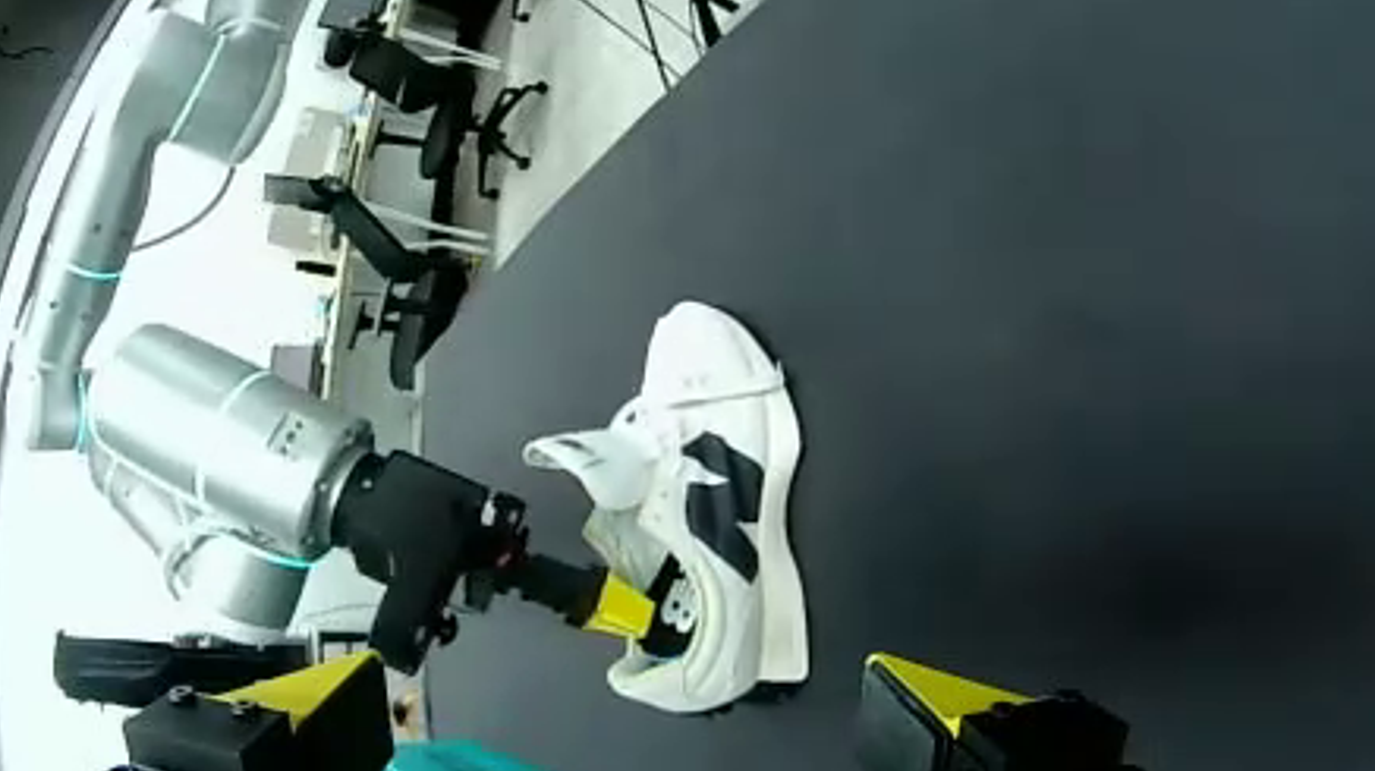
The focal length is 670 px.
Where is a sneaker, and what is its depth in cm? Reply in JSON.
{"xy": [690, 464], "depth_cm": 41.7}
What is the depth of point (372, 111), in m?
3.336
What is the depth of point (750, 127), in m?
0.519
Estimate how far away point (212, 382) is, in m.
0.340
